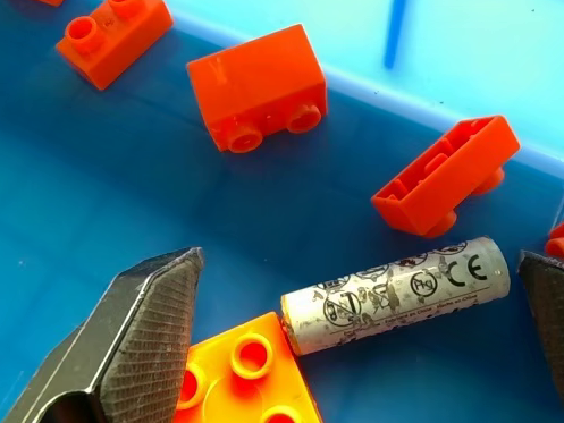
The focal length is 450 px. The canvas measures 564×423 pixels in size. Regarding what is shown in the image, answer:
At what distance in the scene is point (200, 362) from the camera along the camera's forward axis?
0.095m

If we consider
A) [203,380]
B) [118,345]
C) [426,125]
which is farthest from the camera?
[426,125]

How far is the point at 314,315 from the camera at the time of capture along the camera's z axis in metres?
0.094

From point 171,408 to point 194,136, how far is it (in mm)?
77

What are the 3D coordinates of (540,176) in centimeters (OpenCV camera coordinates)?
(6.5, -0.9, 11.2)

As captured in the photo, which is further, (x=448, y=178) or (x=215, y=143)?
(x=215, y=143)

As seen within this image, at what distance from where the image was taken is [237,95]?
0.112m

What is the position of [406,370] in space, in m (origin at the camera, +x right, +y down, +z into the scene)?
(0.028, 0.036, 0.100)

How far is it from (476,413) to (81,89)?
0.461ft

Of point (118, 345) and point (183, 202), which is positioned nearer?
point (118, 345)

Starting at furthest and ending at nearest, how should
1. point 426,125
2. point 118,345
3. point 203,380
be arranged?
point 426,125 → point 203,380 → point 118,345

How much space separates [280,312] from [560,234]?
66 mm

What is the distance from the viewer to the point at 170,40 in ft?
0.469

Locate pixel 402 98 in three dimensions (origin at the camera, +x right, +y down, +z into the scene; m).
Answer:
(0.033, -0.031, 0.123)

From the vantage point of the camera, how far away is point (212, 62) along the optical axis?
115 millimetres

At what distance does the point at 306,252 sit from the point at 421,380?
1.58 inches

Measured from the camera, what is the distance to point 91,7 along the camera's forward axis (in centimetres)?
15.2

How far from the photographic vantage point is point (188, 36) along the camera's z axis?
142mm

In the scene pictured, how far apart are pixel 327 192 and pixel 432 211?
2.9cm

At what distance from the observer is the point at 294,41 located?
11.5cm

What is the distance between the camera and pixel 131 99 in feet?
0.448

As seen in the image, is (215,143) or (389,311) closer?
(389,311)

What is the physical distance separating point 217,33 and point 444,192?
87 millimetres
